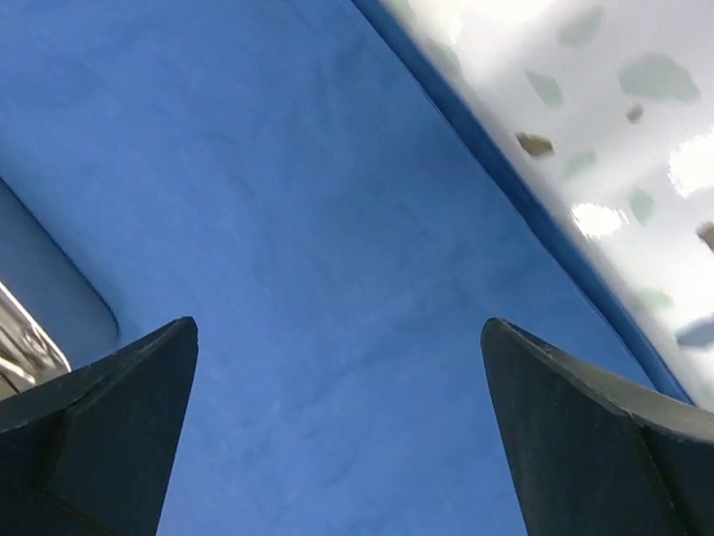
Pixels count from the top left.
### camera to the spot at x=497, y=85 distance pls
approx. 172mm

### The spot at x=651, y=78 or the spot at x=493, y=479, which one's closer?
the spot at x=651, y=78

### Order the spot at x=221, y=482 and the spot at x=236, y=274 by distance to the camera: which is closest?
the spot at x=236, y=274

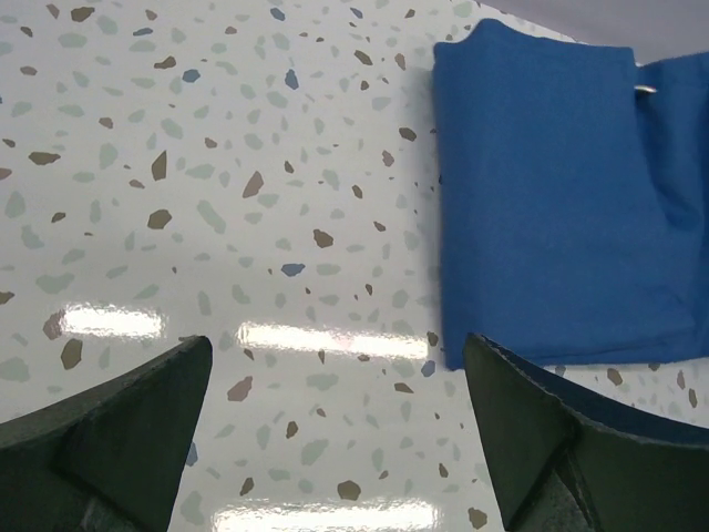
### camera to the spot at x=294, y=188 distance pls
approx. 377mm

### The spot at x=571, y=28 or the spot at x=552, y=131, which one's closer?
the spot at x=552, y=131

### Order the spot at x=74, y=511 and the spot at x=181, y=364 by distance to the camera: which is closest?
the spot at x=74, y=511

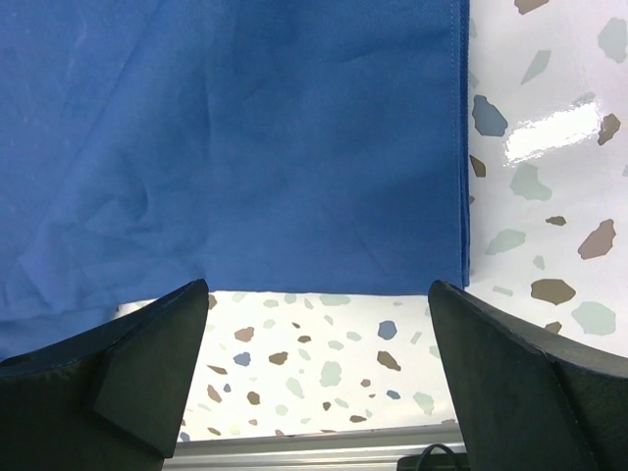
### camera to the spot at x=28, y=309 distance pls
approx. 343mm

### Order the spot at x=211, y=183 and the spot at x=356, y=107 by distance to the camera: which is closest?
the spot at x=356, y=107

